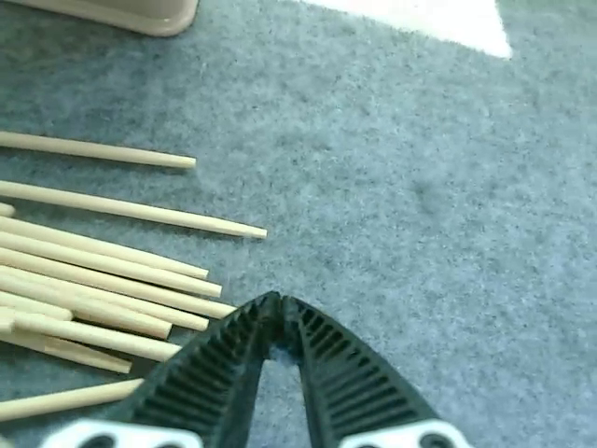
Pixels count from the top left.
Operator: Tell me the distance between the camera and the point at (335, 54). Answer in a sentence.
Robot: Seen from the camera, the point at (335, 54) lies at a depth of 22.8 cm.
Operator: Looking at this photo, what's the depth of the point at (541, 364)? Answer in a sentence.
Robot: The distance from the camera to the point at (541, 364) is 18.5 cm.
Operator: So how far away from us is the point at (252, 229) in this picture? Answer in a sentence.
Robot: The point at (252, 229) sits 17.3 cm from the camera.
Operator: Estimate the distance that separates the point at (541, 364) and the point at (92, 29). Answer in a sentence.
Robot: The distance from the point at (541, 364) to the point at (92, 29) is 25.5 cm.
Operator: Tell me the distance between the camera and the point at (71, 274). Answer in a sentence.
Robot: The depth of the point at (71, 274) is 14.9 cm.
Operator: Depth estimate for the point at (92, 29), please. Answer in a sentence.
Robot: The range from the camera to the point at (92, 29) is 19.7 cm.
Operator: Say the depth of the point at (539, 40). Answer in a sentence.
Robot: Measured from the camera, the point at (539, 40) is 27.9 cm away.
